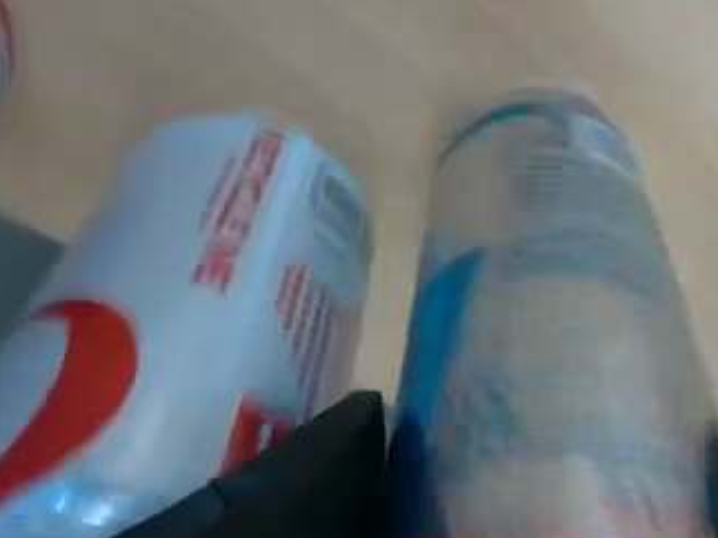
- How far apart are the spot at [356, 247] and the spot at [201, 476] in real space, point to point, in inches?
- around 3.0 in
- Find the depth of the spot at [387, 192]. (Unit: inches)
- around 7.7 in
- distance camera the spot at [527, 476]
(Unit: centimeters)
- around 7.6 cm
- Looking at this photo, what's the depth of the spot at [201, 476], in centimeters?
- around 11.2 cm
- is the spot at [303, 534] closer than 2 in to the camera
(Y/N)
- N
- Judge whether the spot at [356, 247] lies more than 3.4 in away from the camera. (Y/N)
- Y
